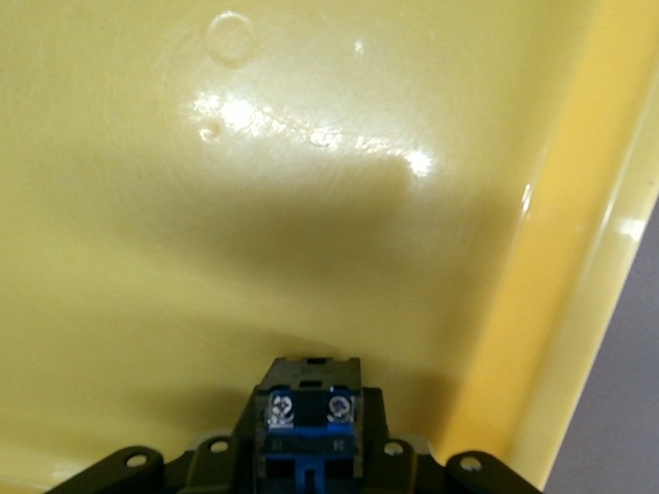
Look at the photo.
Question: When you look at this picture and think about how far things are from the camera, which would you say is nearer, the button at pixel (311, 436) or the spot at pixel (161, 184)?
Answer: The button at pixel (311, 436).

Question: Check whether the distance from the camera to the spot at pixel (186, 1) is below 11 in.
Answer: Yep.

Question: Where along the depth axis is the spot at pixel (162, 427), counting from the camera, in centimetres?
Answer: Around 16.4 cm.

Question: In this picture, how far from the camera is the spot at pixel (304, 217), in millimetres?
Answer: Around 152 mm.

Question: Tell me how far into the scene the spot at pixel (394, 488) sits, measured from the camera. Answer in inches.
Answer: Around 3.8 in.

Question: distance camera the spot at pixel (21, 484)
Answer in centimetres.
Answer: Around 16.8 cm.

